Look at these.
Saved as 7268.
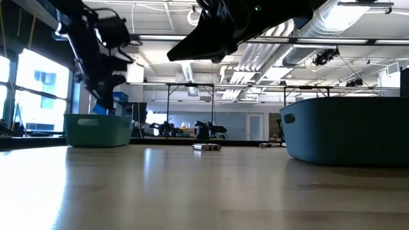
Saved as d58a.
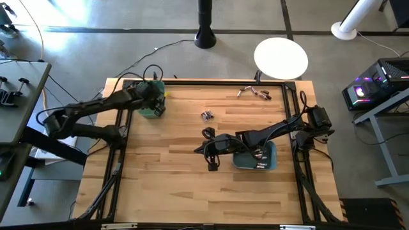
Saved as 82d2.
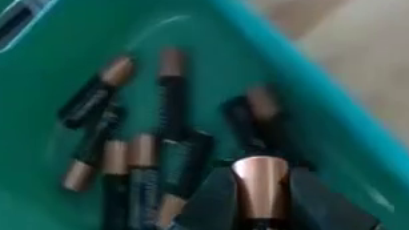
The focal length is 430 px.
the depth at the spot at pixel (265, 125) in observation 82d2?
0.202m

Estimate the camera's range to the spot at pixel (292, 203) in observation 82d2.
0.090m

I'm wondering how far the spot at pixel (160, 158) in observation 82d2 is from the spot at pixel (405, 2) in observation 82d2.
0.144m

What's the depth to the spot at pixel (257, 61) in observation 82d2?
0.211m

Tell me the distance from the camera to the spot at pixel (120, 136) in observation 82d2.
0.227m

